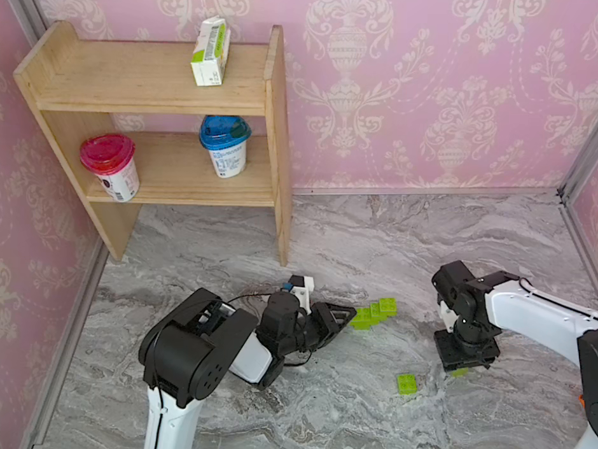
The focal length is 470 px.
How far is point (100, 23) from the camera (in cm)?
92.0
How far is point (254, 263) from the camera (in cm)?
108.7
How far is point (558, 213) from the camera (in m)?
1.193
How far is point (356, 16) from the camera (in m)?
0.907
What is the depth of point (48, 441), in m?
0.849
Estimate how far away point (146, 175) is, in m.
0.978
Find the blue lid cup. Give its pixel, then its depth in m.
(225, 136), 0.889 m
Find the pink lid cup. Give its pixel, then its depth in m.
(111, 157), 0.838 m
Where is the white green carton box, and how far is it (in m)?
(209, 58), 0.762 m
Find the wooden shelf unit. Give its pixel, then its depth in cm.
(128, 125), 110.7 cm
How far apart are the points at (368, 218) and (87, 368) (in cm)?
69.8
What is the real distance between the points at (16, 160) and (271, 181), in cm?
47.5
